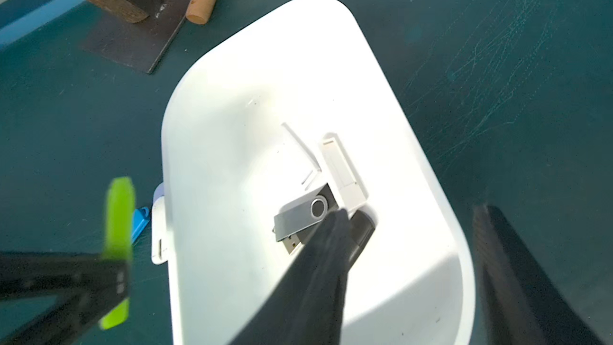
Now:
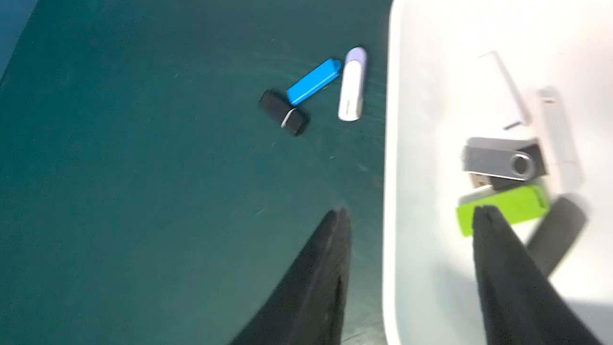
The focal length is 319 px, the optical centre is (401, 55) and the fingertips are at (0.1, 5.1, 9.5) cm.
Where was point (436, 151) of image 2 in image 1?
[251, 237]
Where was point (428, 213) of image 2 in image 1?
[249, 300]
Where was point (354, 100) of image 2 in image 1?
[165, 236]
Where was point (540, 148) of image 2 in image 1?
[329, 185]
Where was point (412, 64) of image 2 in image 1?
[201, 169]
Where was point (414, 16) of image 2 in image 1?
[189, 127]
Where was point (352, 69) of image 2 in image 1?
[158, 206]
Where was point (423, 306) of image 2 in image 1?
out of view
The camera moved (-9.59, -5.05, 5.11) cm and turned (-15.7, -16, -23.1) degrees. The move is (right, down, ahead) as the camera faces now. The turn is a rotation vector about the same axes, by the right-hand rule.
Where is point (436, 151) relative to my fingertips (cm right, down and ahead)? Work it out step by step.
Same point in image 1: (251, 237)
Lens distortion: small
Corrected for the turn = (251, 237) rotated by (15.7, 16, 23.1) degrees = (323, 82)
Shift in x = 323 − 436 = -113 px
Pixels from centre = 323 − 401 = -78 px
Depth = (focal length × move right − pixels from centre × move ahead) / shift = (319 × (-9.59) − (-78) × 5.11) / (-113) = (-3059.21 − (-398.58)) / (-113) = -2660.63 / (-113) = 23.5 cm
Right of the camera ≈ 2.5 cm
Down from the camera ≈ 6.6 cm
From the fingertips = (right, down, depth) − fingertips = (2.5, 6.6, 23.5) − (0.1, 5.1, 9.5) = (2.4, 1.5, 14.0) cm
Between the fingers? no
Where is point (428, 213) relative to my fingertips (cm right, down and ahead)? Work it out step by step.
Same point in image 1: (249, 300)
Lens distortion: small
Corrected for the turn = (249, 300) rotated by (15.7, 16, 23.1) degrees = (309, 124)
Shift in x = 309 − 428 = -119 px
Pixels from centre = 309 − 401 = -92 px
Depth = (focal length × move right − pixels from centre × move ahead) / shift = (319 × (-9.59) − (-92) × 5.11) / (-119) = (-3059.21 − (-470.12)) / (-119) = -2589.09 / (-119) = 21.8 cm
Right of the camera ≈ 1.8 cm
Down from the camera ≈ 10.1 cm
From the fingertips = (right, down, depth) − fingertips = (1.8, 10.1, 21.8) − (0.1, 5.1, 9.5) = (1.7, 5.0, 12.3) cm
Between the fingers? no
